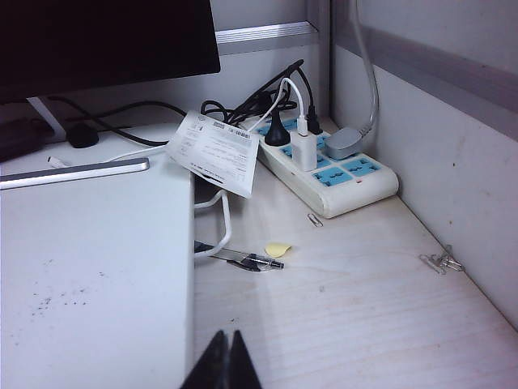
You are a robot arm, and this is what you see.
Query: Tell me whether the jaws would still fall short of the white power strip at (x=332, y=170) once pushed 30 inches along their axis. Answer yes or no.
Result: no
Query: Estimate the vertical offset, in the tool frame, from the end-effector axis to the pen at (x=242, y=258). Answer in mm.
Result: For the arm to point straight at the pen at (x=242, y=258), its up/down shift in the tool frame is 178 millimetres down.
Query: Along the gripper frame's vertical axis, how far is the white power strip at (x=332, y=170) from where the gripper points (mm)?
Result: The gripper should go 132 millimetres down.
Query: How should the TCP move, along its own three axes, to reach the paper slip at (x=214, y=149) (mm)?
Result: You'd move 55 millimetres left, 100 millimetres down and 332 millimetres forward.
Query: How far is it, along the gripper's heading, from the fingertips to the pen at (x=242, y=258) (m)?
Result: 0.230 metres forward.
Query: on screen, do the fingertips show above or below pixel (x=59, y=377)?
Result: The fingertips appear above pixel (x=59, y=377) in the frame.
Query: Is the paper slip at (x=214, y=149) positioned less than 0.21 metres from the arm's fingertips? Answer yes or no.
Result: no
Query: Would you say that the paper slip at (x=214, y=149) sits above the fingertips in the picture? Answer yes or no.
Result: Yes.
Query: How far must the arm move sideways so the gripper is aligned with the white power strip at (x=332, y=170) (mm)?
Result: About 87 millimetres right, I think.
